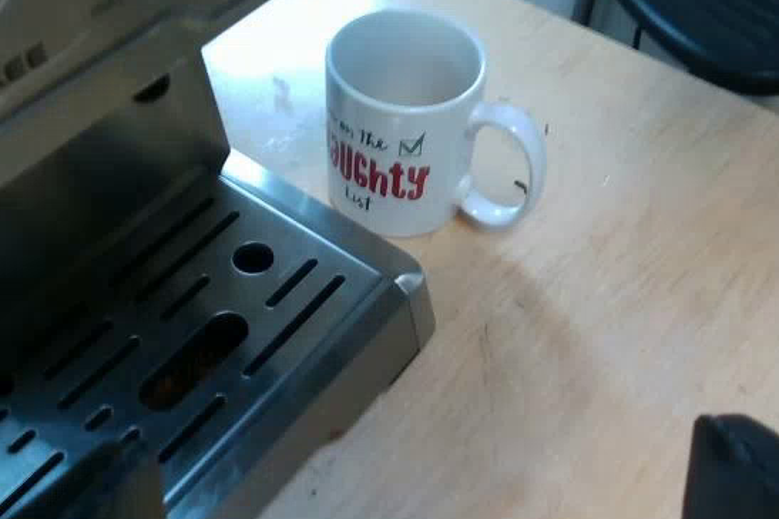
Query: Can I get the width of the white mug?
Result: 10.4 centimeters
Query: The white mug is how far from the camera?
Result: 40.8 centimeters
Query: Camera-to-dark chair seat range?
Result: 93.7 centimeters
